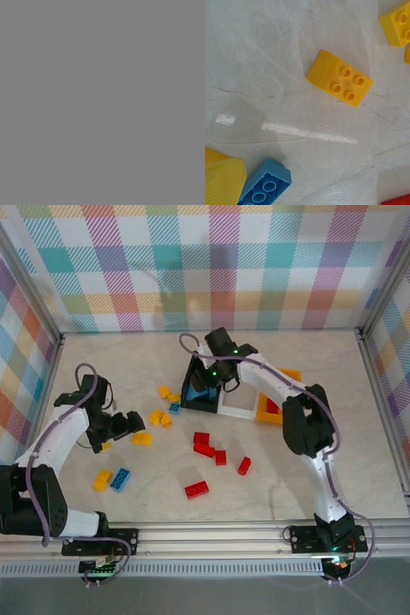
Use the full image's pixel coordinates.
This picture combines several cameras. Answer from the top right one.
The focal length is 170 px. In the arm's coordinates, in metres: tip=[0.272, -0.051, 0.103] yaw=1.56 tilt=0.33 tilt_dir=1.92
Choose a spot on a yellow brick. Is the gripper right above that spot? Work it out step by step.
Yellow brick: pixel (339, 77)
Spot straight below the gripper: (302, 110)
Offset right in the picture ≈ 0.031 m
Offset up in the picture ≈ 0.035 m
Picture right, in the arm's axes = (cos(yaw), sin(yaw)) = (cos(1.56), sin(1.56)) = (0.011, 1.000)
Picture up, in the arm's axes = (-sin(yaw), cos(yaw)) = (-1.000, 0.011)
Move = offset right × picture right + offset up × picture up = 0.031 × (0.011, 1.000) + 0.035 × (-1.000, 0.011) = (-0.035, 0.031) m
Goal = tip + move = (0.272, -0.051) + (-0.035, 0.031) = (0.237, -0.020) m
Length of the move = √((-0.035)² + 0.031²) = 0.047 m
Lined up (within 0.02 m)? 0.047 ≥ 0.02, so no
